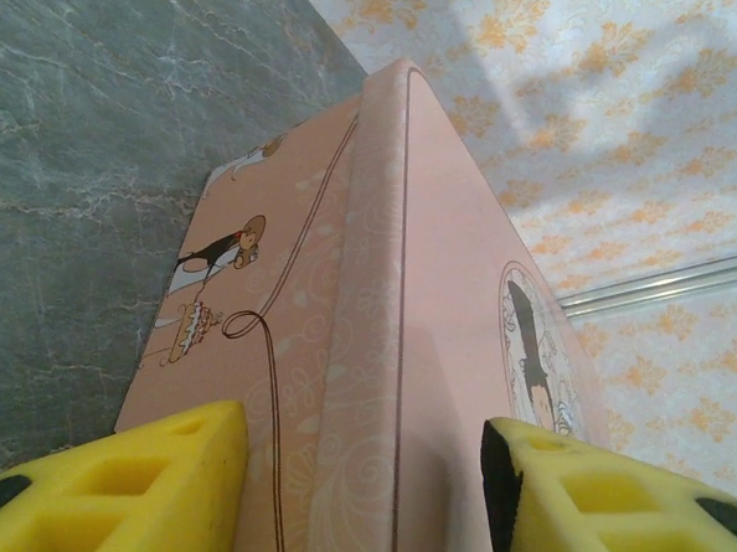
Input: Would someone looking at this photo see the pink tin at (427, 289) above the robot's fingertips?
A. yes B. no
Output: A
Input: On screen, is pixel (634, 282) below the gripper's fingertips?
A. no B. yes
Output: A
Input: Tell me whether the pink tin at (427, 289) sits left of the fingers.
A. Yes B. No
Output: B
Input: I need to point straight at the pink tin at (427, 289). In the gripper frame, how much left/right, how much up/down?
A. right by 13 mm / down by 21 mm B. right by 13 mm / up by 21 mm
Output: B
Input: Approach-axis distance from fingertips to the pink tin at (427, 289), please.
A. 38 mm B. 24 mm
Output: B
